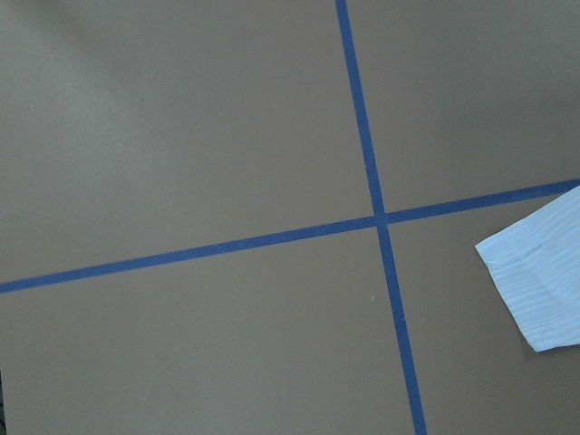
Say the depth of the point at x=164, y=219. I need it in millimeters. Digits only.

411

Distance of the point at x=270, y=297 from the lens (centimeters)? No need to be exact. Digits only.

39

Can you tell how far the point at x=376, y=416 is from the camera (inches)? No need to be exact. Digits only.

15

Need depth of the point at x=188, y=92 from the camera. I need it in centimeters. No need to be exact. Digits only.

42

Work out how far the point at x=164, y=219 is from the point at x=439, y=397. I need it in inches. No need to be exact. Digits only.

12

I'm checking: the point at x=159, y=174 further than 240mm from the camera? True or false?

true

